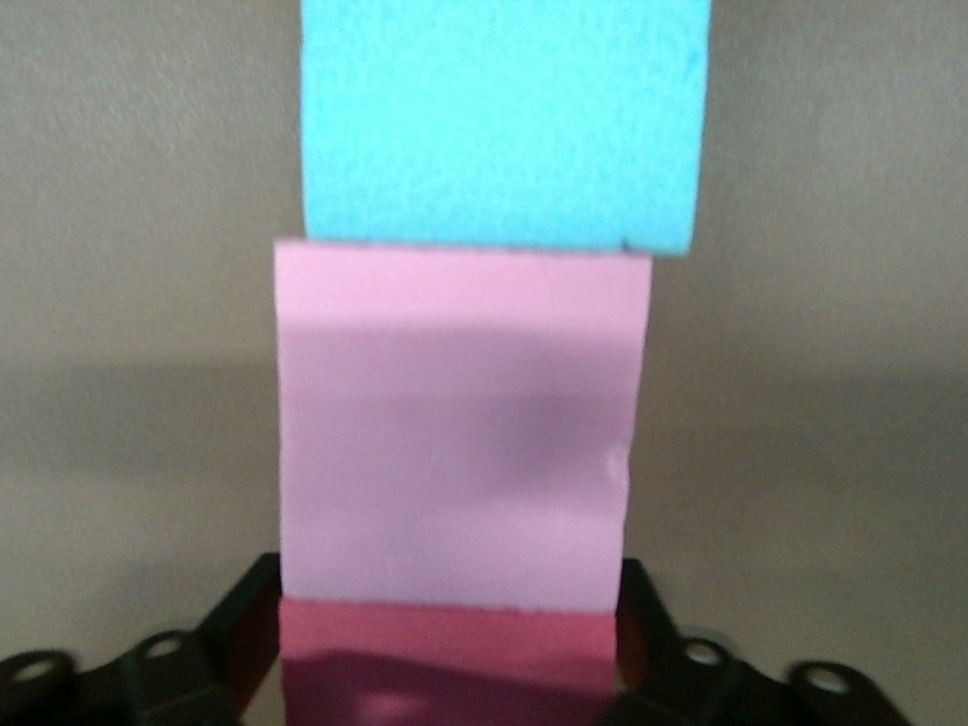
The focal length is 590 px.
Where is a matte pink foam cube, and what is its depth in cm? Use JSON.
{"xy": [454, 439], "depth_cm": 10.1}
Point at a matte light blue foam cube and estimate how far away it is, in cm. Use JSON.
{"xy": [508, 121], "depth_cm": 8.9}
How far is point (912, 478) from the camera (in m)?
0.153
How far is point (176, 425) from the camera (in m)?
0.158
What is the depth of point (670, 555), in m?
0.160
